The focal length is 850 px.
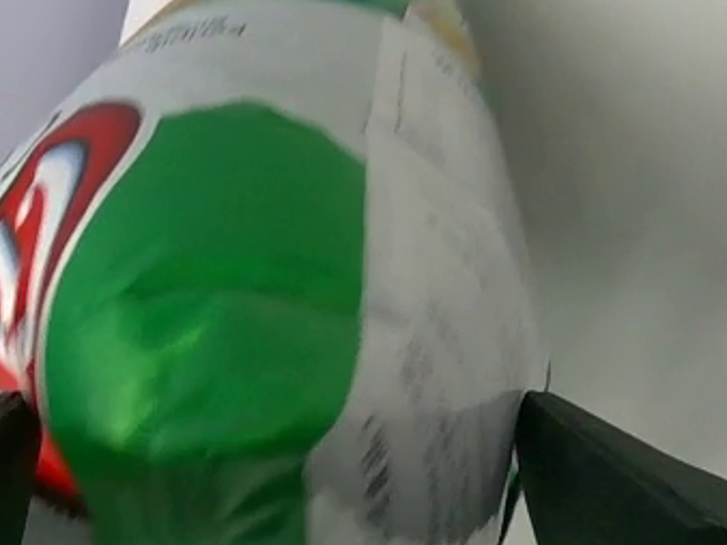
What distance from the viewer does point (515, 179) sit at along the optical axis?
0.867 feet

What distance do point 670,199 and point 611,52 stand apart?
4.9 centimetres

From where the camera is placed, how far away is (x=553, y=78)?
258 millimetres

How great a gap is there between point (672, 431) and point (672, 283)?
0.120 ft

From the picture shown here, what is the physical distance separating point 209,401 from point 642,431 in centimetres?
14.1

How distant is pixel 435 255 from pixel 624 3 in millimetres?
148

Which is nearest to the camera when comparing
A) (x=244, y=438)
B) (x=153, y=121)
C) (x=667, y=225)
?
(x=244, y=438)

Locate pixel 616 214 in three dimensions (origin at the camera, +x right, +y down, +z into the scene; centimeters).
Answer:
(6.7, -1.5, 23.2)

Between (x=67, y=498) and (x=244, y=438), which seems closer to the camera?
(x=244, y=438)

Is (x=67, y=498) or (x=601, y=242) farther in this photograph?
(x=601, y=242)

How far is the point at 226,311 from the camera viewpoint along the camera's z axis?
112 mm

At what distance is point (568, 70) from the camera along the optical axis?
0.835ft

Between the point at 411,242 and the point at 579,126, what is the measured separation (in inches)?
5.44

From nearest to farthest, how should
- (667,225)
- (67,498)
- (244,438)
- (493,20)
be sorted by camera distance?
(244,438) → (67,498) → (667,225) → (493,20)

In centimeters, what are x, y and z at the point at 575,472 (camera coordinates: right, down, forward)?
(3.0, 2.9, 12.4)

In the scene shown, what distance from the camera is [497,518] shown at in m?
0.138

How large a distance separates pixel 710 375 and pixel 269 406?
0.133 meters

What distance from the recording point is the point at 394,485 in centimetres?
11.6

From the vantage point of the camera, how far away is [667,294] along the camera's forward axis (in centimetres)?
21.6

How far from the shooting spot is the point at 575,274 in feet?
0.787

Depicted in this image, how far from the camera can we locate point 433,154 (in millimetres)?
142

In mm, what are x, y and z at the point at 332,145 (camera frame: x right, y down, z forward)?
(-5, -19, 129)

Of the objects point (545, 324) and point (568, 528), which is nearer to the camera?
point (568, 528)
